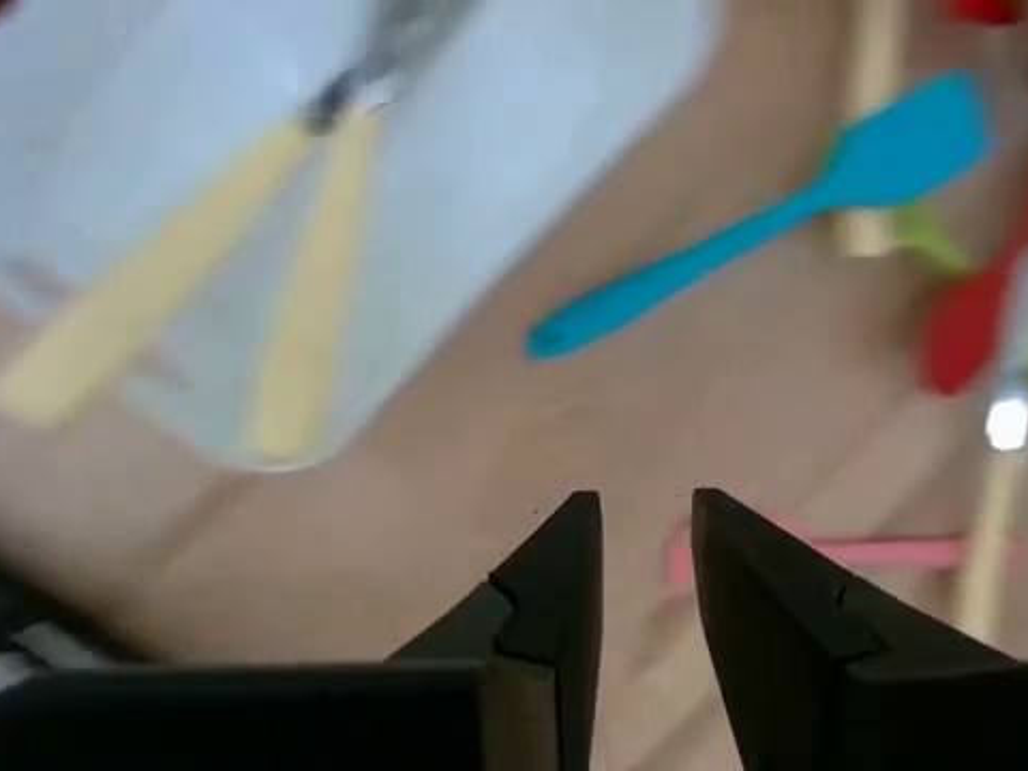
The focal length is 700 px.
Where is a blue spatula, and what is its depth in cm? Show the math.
Location: (921, 140)
Endpoints: (564, 355), (983, 104)
Apparent size = √((983 - 564)² + (355 - 104)²) = 488 px
Actual size ≈ 19.7 cm
Distance from the camera = focal length × actual size / apparent size = 700 × 19.7 / 488 = 28.3 cm
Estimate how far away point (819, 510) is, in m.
0.339
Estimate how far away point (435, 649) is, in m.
0.061
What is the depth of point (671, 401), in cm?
30.7
